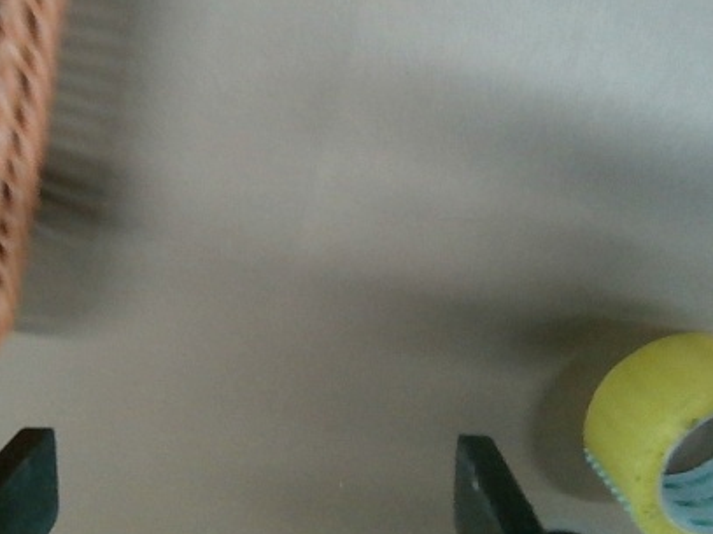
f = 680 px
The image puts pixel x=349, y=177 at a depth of 32.5 centimetres.
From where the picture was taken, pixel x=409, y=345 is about 36.3 centimetres away.
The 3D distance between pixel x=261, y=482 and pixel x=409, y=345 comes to 11.2 centimetres.
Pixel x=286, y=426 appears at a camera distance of 36.9 centimetres.
